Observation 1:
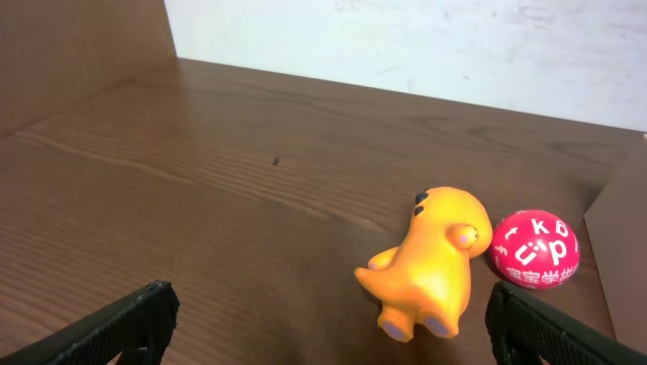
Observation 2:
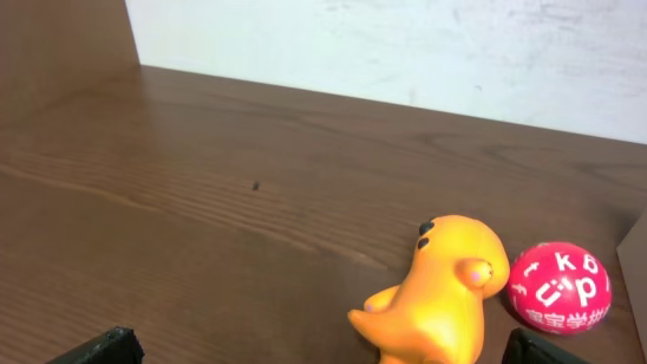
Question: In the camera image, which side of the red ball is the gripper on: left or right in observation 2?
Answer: left

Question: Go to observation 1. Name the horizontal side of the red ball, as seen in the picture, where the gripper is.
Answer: left

